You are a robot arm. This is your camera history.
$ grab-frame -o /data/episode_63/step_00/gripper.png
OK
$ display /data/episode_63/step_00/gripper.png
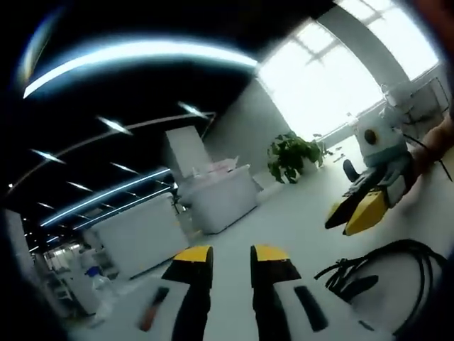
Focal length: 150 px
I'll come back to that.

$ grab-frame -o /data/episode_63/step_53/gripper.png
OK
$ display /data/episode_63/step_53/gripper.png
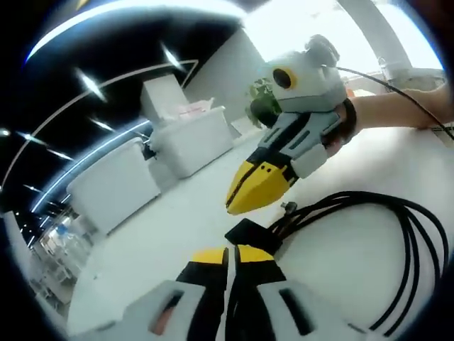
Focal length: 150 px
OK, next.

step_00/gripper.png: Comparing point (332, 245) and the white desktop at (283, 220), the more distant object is the white desktop at (283, 220).
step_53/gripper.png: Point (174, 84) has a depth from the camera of 2.59 m.
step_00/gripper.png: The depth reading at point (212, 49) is 1.56 m.
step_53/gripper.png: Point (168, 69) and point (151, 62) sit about 0.51 m from each other.
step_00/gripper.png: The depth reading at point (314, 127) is 2.14 m.
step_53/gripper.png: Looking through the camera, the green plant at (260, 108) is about 0.20 m away.
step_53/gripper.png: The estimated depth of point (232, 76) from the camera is 2.55 m.
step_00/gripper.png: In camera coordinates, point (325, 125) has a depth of 1.99 m.
